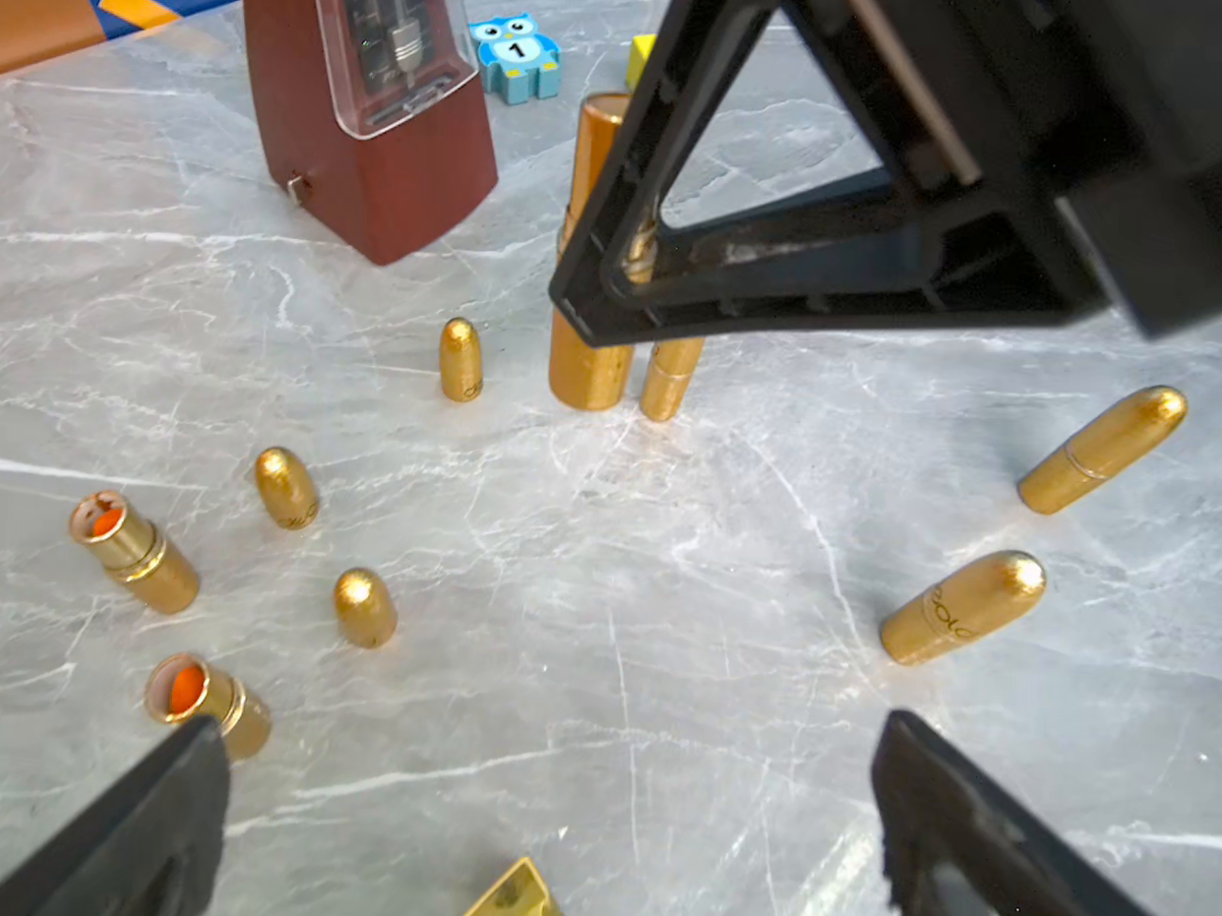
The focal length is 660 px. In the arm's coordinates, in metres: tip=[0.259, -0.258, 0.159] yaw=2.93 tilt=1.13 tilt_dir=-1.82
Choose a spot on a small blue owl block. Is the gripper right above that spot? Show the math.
Small blue owl block: pixel (519, 58)
Where the gripper would land: (516, 844)
Gap right in the image: about -0.012 m
Gap up in the image: about 0.391 m
Image right, in the arm's axes = (cos(yaw), sin(yaw)) = (cos(2.93), sin(2.93)) = (-0.978, 0.210)
Image up, in the arm's axes = (-sin(yaw), cos(yaw)) = (-0.210, -0.978)
Move = gap right * image right + gap up * image up = -0.012 * (-0.978, 0.210) + 0.391 * (-0.210, -0.978) = (-0.070, -0.385) m
Target = tip + move = (0.259, -0.258) + (-0.070, -0.385) = (0.189, -0.643) m
Distance to move = sqrt((-0.070)^2 + (-0.385)^2) = 0.391 m
Lined up (within 0.02 m)? 0.391 >= 0.02, so no
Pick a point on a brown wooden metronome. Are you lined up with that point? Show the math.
Brown wooden metronome: pixel (362, 71)
Where the gripper would land: (516, 844)
Gap right in the image: about -0.080 m
Gap up in the image: about 0.256 m
Image right, in the arm's axes = (cos(yaw), sin(yaw)) = (cos(2.93), sin(2.93)) = (-0.978, 0.210)
Image up, in the arm's axes = (-sin(yaw), cos(yaw)) = (-0.210, -0.978)
Move = gap right * image right + gap up * image up = -0.080 * (-0.978, 0.210) + 0.256 * (-0.210, -0.978) = (0.024, -0.267) m
Target = tip + move = (0.259, -0.258) + (0.024, -0.267) = (0.283, -0.525) m
Distance to move = sqrt(0.024^2 + (-0.267)^2) = 0.268 m
Lined up (within 0.02 m)? 0.268 >= 0.02, so no
